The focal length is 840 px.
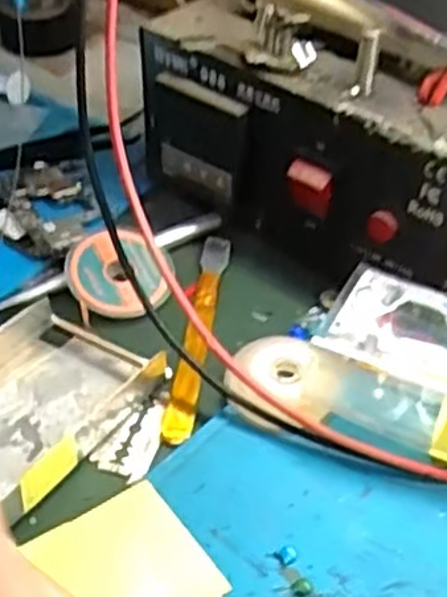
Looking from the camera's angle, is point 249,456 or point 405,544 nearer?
point 405,544

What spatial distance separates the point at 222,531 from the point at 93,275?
0.133 metres

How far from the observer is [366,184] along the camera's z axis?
1.090ft

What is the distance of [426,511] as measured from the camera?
0.942ft

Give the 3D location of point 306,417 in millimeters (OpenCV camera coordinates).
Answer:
(31, 44, 311)

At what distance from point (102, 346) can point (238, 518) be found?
0.102m

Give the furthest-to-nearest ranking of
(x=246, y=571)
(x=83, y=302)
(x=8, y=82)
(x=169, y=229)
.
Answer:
(x=8, y=82) → (x=169, y=229) → (x=83, y=302) → (x=246, y=571)

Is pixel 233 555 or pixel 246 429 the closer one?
pixel 233 555

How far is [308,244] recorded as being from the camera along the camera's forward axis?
1.222 ft

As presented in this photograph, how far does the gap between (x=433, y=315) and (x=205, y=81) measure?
139 mm

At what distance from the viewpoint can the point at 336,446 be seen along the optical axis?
305 millimetres

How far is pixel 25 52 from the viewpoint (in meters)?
0.500

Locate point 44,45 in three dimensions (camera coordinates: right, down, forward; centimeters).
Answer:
(-10.0, -14.1, 49.2)

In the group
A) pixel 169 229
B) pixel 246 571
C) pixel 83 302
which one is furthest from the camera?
pixel 169 229

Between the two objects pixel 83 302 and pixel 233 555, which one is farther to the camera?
pixel 83 302

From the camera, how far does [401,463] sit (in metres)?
0.296

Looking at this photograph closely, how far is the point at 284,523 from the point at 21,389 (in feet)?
0.387

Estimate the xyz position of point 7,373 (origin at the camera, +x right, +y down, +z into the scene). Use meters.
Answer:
(-0.085, 0.030, 0.337)

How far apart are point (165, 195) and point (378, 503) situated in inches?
7.98

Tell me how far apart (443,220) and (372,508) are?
11.3 centimetres

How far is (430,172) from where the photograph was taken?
0.311 metres

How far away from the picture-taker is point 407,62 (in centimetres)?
34.3

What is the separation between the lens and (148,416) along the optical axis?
322mm
